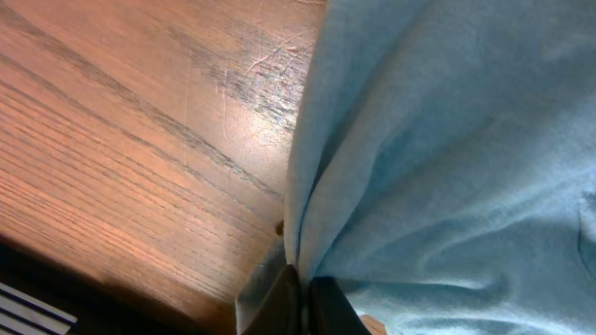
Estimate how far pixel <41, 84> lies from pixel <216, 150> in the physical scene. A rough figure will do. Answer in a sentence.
The segment joining pixel <216, 150> and pixel <41, 84> has a length of 8 cm.

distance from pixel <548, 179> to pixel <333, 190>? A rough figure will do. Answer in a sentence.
As the crow flies, pixel <548, 179> to pixel <333, 190> is 8 cm.

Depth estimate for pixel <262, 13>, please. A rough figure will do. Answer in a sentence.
Seen from the camera, pixel <262, 13> lies at a depth of 11 cm.

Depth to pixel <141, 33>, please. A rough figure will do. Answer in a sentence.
The camera sees pixel <141, 33> at a depth of 12 cm.

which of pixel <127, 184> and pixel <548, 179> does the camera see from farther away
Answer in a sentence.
Between pixel <127, 184> and pixel <548, 179>, the greater distance from the camera belongs to pixel <127, 184>.

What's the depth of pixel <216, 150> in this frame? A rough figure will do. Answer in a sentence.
From the viewpoint of this photo, pixel <216, 150> is 13 cm away.

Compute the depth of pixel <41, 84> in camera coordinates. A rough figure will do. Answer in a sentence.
Pixel <41, 84> appears at a camera distance of 13 cm.

